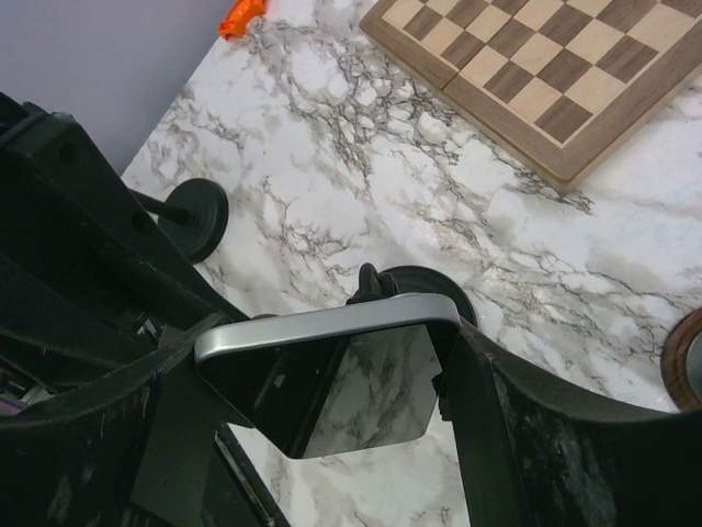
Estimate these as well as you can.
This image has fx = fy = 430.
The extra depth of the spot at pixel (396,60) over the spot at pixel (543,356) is 11.5 centimeters.
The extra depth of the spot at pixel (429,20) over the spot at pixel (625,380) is 11.8 centimeters.
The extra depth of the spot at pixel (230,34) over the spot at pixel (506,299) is 23.7 centimeters.
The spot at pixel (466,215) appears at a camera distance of 38.2 centimeters.
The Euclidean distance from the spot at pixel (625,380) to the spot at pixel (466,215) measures 17.5 centimeters.
